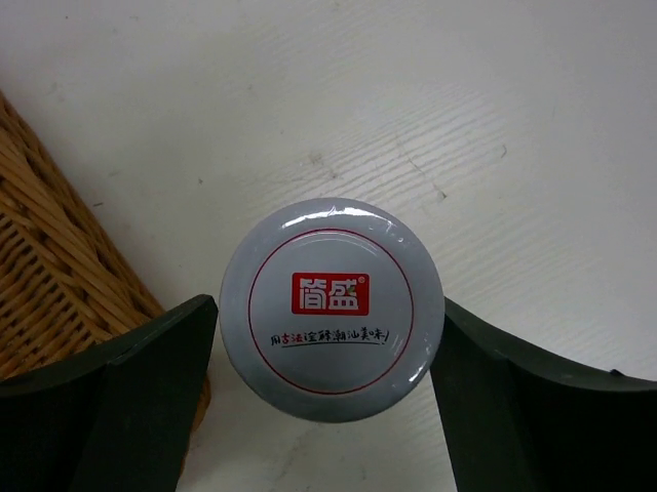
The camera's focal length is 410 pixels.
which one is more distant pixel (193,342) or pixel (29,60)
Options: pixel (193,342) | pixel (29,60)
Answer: pixel (29,60)
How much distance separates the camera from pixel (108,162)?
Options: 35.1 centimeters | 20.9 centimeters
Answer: 20.9 centimeters
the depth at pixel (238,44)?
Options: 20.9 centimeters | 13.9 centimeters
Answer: 20.9 centimeters
